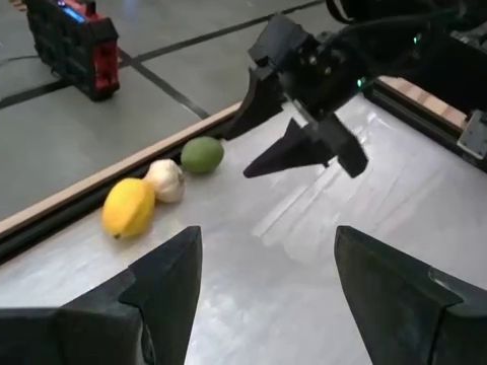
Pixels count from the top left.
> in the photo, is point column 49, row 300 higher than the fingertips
no
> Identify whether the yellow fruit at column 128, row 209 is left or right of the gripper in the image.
left
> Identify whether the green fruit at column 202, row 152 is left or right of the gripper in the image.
left
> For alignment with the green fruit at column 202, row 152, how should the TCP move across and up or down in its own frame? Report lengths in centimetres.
5.6 left; 4.4 down
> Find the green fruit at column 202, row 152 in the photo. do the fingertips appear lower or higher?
lower
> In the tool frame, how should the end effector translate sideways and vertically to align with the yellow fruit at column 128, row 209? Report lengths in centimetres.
11.8 left; 7.5 down
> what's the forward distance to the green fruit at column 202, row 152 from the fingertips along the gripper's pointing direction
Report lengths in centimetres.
29.8
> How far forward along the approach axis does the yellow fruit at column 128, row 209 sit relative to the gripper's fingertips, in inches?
7.7
